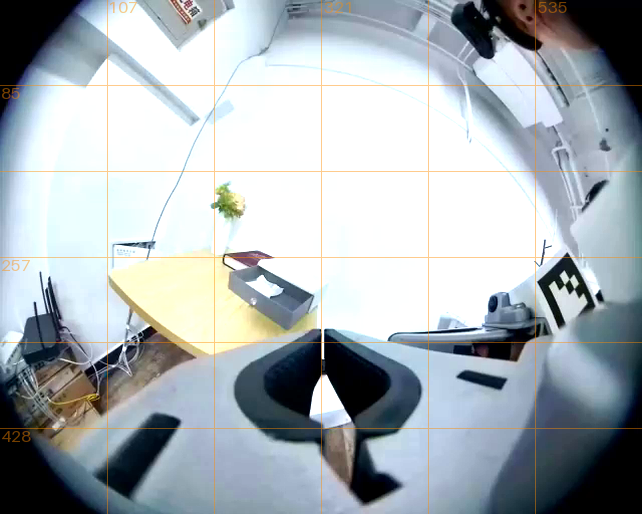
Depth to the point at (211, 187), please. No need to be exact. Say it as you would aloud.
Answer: Seven hundred forty-seven millimetres
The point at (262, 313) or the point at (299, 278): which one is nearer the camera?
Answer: The point at (262, 313)
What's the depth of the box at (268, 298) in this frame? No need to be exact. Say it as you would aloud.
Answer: Three hundred sixty-one millimetres
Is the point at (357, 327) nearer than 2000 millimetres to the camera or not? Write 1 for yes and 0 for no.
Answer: 1
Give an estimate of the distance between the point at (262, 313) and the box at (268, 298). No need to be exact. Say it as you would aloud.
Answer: Fifty-five millimetres
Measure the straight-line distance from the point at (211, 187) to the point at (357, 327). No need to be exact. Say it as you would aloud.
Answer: One thousand two hundred four millimetres
